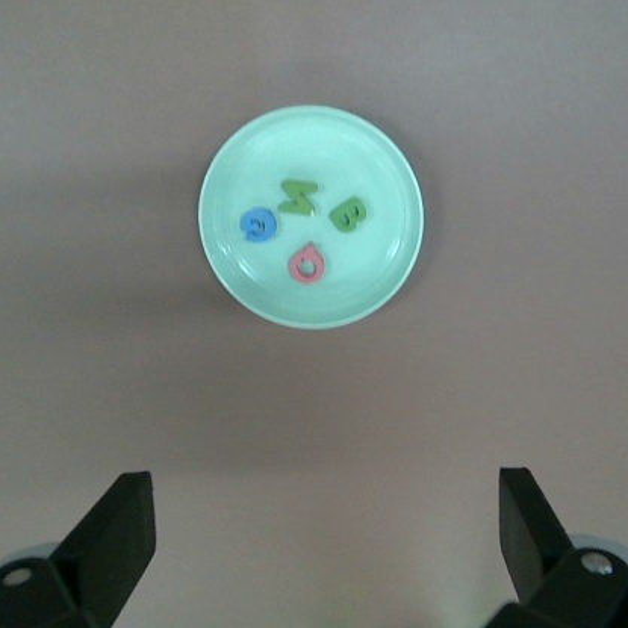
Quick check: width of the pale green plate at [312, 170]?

19.9 centimeters

